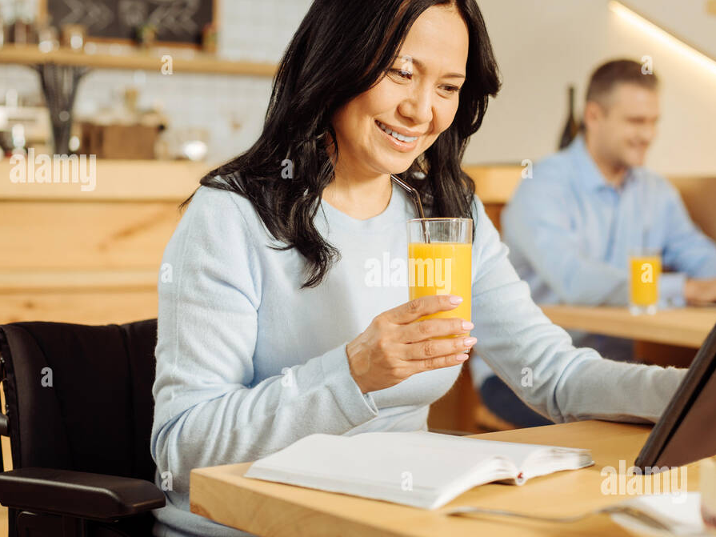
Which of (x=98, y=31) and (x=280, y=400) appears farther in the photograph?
(x=98, y=31)

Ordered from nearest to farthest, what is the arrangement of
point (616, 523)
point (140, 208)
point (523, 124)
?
point (616, 523), point (140, 208), point (523, 124)

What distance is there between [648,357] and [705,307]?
56cm

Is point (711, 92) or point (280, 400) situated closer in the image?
point (280, 400)

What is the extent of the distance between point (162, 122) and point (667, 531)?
4313mm

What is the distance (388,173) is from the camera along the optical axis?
1475 millimetres

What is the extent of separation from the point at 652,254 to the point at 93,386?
5.46ft

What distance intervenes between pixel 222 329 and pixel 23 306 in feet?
5.28

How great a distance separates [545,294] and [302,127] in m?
1.74

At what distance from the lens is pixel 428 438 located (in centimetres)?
115

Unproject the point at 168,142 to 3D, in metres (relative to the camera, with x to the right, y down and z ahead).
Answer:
(-0.89, -0.59, 5.28)

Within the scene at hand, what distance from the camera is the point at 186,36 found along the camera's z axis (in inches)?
225

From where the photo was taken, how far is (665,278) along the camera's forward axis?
287 centimetres

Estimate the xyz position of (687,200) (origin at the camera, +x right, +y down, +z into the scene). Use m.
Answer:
(1.08, -0.22, 3.60)

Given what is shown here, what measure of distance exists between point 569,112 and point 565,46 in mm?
324

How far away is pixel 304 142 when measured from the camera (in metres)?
1.44

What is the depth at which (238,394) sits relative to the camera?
122 cm

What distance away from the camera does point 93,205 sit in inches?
114

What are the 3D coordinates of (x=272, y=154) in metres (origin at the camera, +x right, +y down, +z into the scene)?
(-0.11, -0.15, 1.45)

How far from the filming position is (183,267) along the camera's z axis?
51.6 inches

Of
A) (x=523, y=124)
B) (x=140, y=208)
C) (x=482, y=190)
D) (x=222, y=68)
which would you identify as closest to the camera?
(x=140, y=208)

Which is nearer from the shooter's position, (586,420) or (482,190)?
(586,420)

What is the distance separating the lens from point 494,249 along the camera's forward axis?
5.28ft
